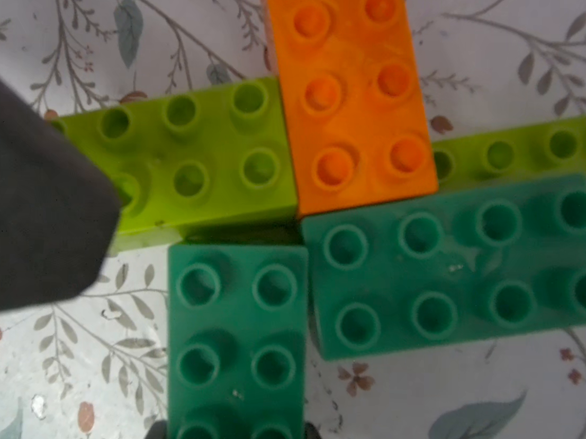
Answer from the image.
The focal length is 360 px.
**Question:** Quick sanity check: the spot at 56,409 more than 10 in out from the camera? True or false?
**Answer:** False.

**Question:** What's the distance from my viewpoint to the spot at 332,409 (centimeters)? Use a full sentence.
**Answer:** The spot at 332,409 lies at roughly 12 cm from the camera.

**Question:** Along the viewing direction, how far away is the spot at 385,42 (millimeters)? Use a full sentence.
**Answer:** From the lens, the spot at 385,42 is about 97 mm away.

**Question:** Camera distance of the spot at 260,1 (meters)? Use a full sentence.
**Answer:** The spot at 260,1 appears at a camera distance of 0.13 m.

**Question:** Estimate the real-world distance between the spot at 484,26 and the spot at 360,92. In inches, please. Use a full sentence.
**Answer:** The Euclidean distance from the spot at 484,26 to the spot at 360,92 measures 3 in.

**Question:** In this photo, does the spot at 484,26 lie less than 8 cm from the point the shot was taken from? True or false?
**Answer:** False.

